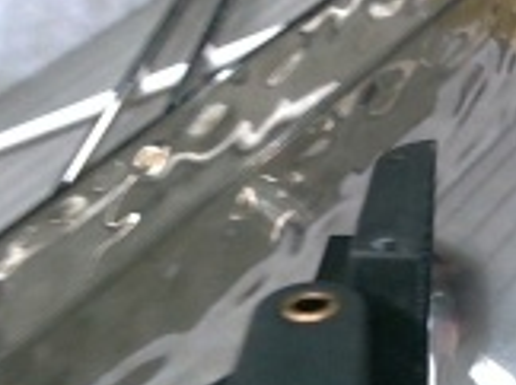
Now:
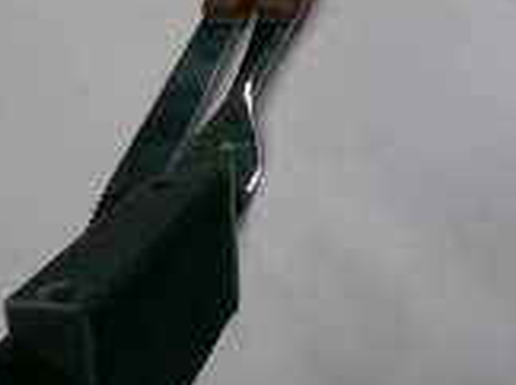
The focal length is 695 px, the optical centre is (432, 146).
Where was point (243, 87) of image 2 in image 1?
out of view
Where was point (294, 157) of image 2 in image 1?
out of view
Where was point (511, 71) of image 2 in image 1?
out of view
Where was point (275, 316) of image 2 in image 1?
out of view
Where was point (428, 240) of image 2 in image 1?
out of view
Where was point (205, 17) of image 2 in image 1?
out of view
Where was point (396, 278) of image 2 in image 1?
out of view
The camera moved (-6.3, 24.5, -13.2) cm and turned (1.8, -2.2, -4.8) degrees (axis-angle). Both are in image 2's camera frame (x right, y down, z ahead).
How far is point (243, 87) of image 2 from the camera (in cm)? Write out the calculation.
Same point in image 1: out of view, so can't triangulate
Depth by eye ≈ 19.3 cm
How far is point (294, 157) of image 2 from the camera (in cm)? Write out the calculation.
Same point in image 1: out of view, so can't triangulate
Depth by eye ≈ 18.1 cm
